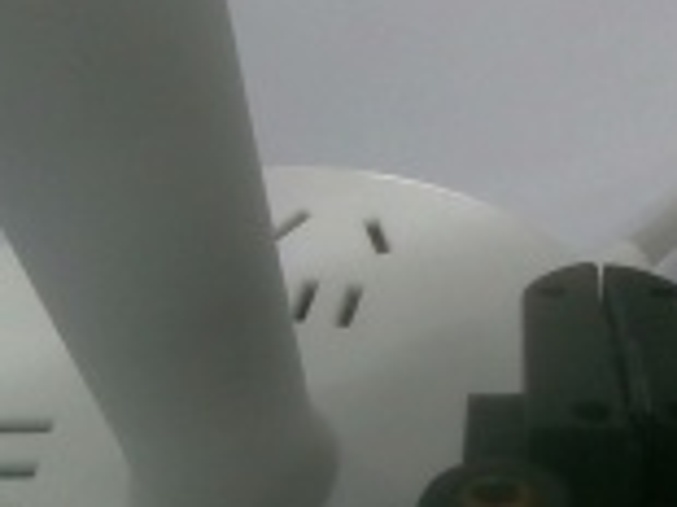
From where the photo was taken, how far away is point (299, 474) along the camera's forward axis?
0.107m

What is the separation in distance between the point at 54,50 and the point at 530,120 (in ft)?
0.503

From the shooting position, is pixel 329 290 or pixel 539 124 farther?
pixel 539 124

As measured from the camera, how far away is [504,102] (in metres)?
0.213

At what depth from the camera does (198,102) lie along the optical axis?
0.245ft

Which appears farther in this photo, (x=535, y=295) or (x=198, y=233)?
(x=535, y=295)

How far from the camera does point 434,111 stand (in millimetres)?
213

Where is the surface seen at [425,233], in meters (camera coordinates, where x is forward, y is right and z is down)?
(0.143, 0.014, -0.003)

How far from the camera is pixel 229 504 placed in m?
0.106

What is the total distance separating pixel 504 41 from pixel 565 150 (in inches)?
1.71

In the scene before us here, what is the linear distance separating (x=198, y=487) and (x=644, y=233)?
10.6cm

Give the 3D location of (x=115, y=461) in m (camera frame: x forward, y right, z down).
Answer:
(0.119, -0.026, 0.025)

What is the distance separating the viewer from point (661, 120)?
0.203 meters

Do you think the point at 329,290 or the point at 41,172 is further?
the point at 329,290

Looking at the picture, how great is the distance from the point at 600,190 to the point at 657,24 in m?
0.065

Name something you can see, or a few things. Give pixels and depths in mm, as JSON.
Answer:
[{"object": "slanted stem", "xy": [80, 93], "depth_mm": 70}]

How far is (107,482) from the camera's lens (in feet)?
0.385

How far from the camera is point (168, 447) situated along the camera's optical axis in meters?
0.099
